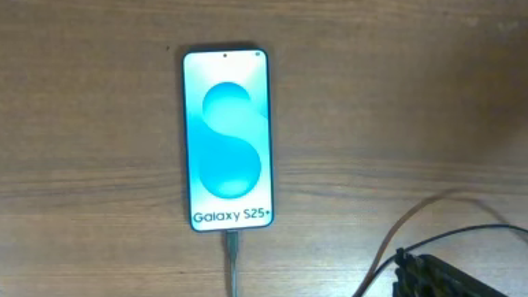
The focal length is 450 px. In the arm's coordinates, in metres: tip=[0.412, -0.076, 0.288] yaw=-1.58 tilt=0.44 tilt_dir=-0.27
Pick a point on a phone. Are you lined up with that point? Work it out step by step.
Phone: pixel (227, 129)
Spot straight below the gripper: (161, 144)
Error right in the image ≈ 0.057 m
Error up in the image ≈ 0.014 m
Image right, in the arm's axes = (cos(yaw), sin(yaw)) = (cos(-1.58), sin(-1.58)) = (-0.009, -1.000)
Image up, in the arm's axes = (-sin(yaw), cos(yaw)) = (1.000, -0.009)
Move = error right · image right + error up · image up = 0.057 · (-0.009, -1.000) + 0.014 · (1.000, -0.009) = (0.013, -0.057) m
New position = tip + move = (0.412, -0.076) + (0.013, -0.057) = (0.425, -0.133) m
Length of the move = √(0.013² + (-0.057)²) = 0.058 m
Lined up (within 0.02 m)? 0.058 ≥ 0.02, so no
